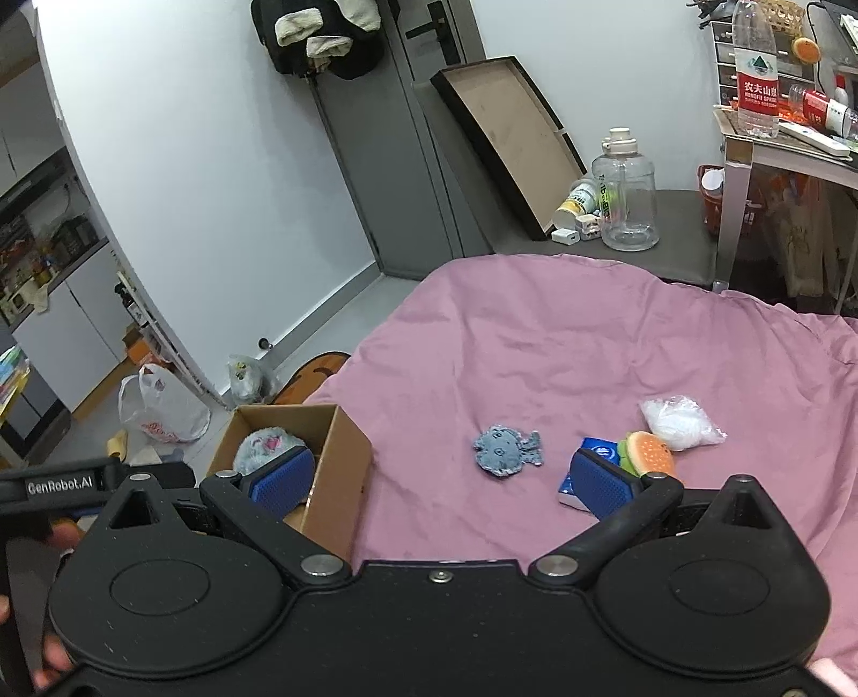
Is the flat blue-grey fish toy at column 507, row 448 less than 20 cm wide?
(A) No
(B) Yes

(B)

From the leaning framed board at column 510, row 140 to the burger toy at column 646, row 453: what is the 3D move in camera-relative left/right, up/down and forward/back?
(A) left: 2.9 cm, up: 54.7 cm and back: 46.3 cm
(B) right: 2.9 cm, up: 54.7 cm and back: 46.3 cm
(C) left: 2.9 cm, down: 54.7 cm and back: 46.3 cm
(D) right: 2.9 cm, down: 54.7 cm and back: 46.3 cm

(D)

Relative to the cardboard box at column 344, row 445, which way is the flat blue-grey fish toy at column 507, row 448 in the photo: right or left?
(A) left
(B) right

(B)

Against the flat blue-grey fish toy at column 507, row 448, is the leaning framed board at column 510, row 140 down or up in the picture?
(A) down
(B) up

(B)

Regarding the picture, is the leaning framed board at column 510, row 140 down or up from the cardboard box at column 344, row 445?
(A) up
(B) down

(A)

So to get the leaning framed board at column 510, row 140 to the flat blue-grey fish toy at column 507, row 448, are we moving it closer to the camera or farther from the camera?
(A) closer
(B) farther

(A)

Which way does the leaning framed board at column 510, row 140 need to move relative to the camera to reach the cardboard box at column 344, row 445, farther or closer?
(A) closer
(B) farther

(A)

